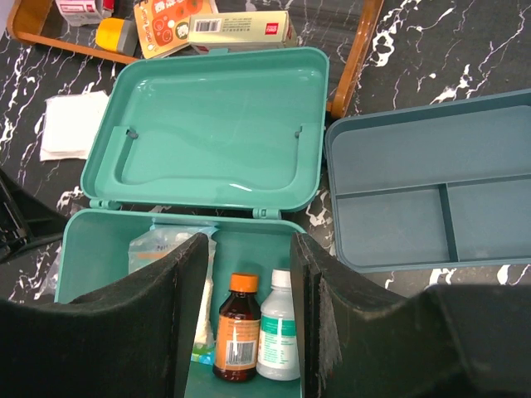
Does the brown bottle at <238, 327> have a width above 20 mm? yes
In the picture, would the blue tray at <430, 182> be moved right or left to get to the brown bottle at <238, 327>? left
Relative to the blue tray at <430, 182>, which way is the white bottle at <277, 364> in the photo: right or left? left
